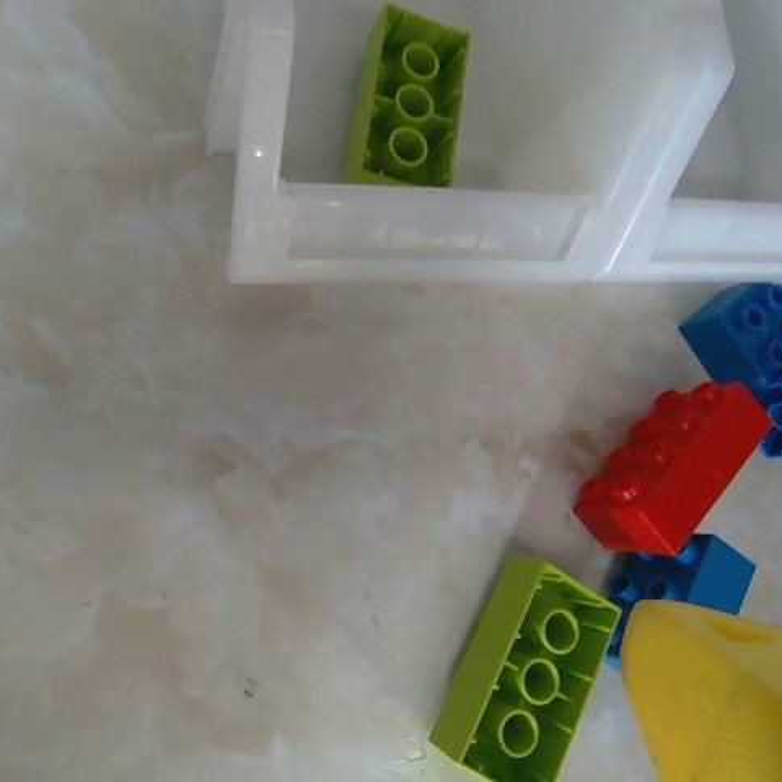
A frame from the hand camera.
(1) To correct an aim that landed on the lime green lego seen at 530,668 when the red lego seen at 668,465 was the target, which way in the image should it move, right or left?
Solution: right
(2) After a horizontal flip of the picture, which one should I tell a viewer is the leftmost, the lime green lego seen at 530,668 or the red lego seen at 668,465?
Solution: the red lego
